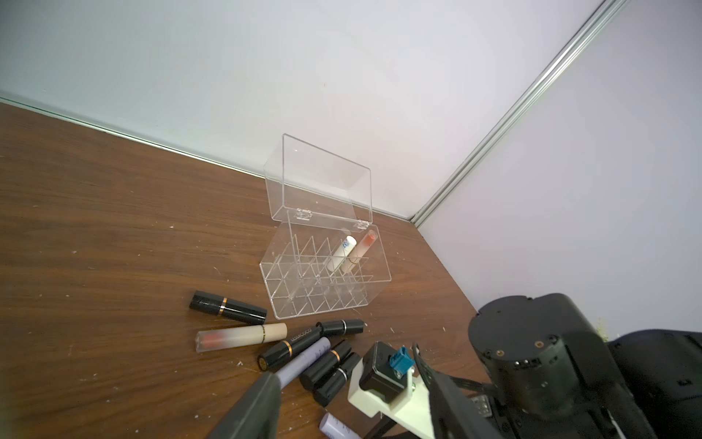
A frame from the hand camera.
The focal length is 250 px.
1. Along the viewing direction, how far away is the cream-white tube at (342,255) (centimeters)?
It's about 42.7 centimeters away.
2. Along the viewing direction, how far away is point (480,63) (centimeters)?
It's about 58.0 centimeters away.
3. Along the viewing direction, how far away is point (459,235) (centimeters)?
It's about 79.3 centimeters away.
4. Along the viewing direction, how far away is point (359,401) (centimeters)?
It's about 19.5 centimeters away.
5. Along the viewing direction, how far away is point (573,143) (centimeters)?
It's about 61.4 centimeters away.
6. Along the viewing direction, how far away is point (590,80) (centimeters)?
It's about 60.1 centimeters away.
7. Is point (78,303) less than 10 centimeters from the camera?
no
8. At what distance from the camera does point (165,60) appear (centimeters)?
Estimated at 36.4 centimeters.
